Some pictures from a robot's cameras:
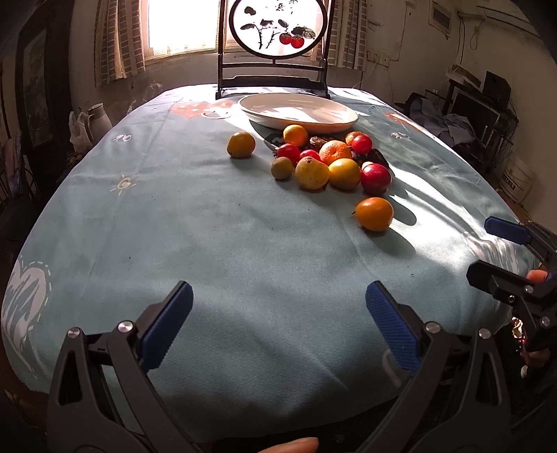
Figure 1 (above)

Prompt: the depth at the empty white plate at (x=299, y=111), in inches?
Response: Depth: 18 inches.

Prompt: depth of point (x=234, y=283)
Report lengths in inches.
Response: 6 inches.

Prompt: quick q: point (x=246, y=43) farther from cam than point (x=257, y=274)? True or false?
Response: True.

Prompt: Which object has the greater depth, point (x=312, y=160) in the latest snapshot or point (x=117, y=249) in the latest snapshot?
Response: Point (x=312, y=160) in the latest snapshot, I'd say.

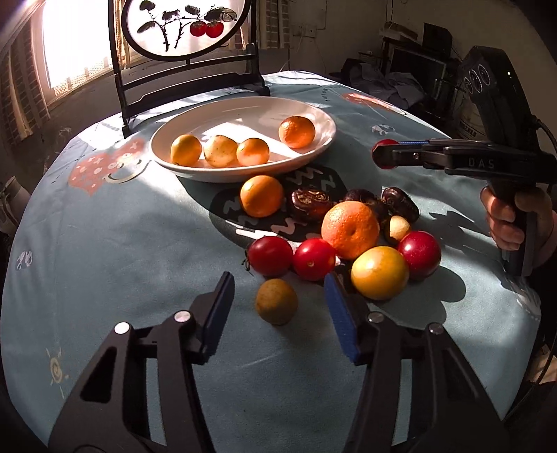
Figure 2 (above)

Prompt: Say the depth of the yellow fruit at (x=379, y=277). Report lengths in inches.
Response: Approximately 5 inches.

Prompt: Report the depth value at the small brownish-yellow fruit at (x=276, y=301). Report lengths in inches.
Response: Close to 5 inches.

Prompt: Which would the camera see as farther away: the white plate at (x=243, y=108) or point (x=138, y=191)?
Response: I'd go with the white plate at (x=243, y=108).

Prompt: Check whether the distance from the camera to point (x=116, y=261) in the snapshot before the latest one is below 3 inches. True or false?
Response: False.

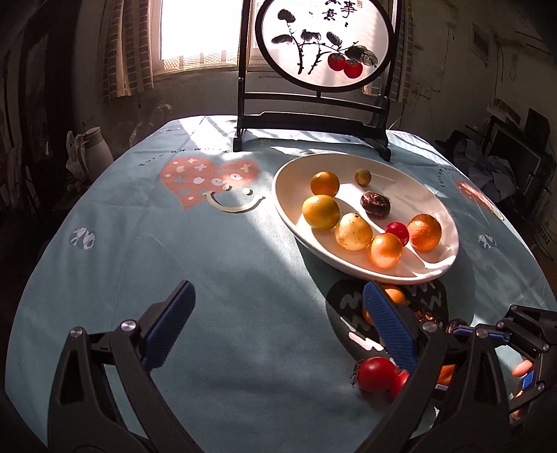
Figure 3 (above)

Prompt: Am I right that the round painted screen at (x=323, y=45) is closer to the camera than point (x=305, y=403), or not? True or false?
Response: False.

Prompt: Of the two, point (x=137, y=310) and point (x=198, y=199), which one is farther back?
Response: Point (x=198, y=199), it's more distant.

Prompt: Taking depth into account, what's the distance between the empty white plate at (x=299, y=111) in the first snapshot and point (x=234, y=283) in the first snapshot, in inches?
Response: Straight line: 17 inches.

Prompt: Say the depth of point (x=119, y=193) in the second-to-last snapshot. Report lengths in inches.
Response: Roughly 8 inches.

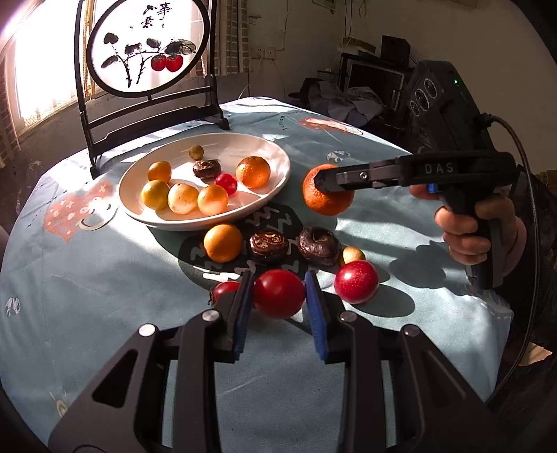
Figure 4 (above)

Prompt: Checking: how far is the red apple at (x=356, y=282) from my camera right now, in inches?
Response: I'd say 6 inches.

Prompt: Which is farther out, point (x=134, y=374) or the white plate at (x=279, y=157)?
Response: The white plate at (x=279, y=157), I'd say.

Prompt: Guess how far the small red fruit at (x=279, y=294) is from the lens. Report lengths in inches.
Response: I'd say 4 inches.

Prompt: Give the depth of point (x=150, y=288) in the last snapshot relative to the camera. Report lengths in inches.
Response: 7 inches or so.

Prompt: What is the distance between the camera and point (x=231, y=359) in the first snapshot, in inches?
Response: Around 4 inches.

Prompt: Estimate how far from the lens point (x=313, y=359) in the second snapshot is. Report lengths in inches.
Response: 4 inches, roughly.

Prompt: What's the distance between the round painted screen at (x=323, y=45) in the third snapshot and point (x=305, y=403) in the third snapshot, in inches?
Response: Just about 22 inches.

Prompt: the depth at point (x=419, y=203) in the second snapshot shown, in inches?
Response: Roughly 8 inches.

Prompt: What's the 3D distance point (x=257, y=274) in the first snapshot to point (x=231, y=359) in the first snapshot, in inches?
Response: About 3 inches.

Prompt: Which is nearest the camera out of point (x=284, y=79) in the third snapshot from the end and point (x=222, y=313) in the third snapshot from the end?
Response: That would be point (x=222, y=313) in the third snapshot from the end.

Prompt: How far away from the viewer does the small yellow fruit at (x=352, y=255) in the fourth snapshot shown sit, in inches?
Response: The small yellow fruit at (x=352, y=255) in the fourth snapshot shown sits about 8 inches away.

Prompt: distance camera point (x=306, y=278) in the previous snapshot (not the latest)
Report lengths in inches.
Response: Its depth is about 8 inches.

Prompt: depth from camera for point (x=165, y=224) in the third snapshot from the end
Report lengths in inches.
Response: Roughly 7 inches from the viewpoint.

